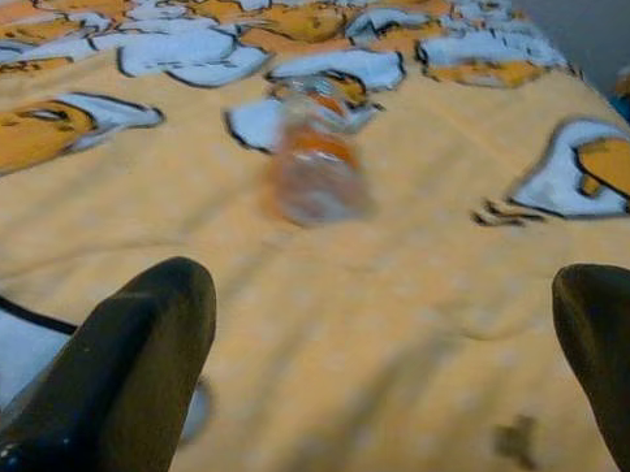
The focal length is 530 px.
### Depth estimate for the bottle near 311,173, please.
330 mm

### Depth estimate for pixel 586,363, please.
93 mm

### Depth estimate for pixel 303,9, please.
880 mm

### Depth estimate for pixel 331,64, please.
578 mm

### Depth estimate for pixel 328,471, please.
251 mm

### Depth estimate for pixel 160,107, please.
489 mm

